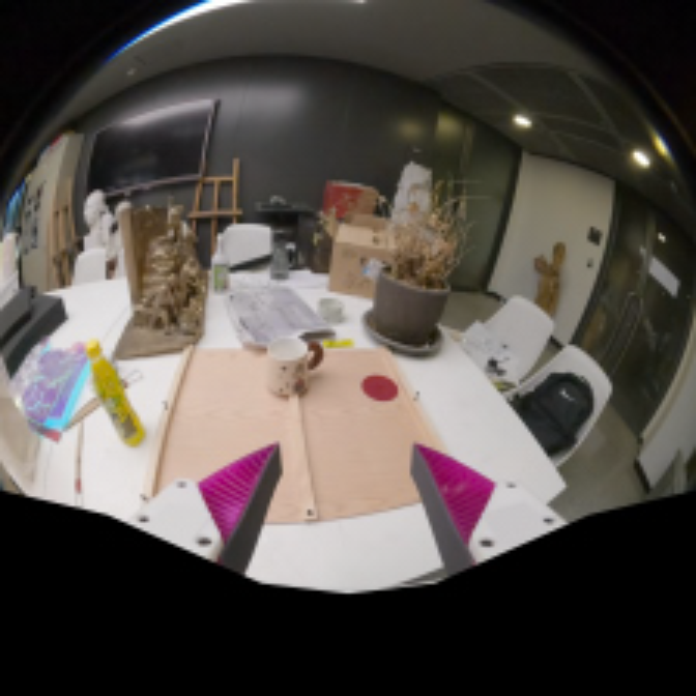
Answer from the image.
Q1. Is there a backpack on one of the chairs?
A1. Yes, a black one.

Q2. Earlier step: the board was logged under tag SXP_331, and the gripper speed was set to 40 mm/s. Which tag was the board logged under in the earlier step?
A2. The board was logged under tag SXP_331.

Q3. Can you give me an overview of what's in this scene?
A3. A two-jawed gripper reaches over a white table in a room with dark walls. A wooden board on the table holds a mug and a flat red disc, with a sculpture, papers, a bottle and a plant around it. White chairs, easels and a wall-mounted screen can be seen further back.

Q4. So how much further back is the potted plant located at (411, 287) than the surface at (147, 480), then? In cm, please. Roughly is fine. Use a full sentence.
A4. Relative to the surface at (147, 480), the potted plant located at (411, 287) is further back by 39 cm.

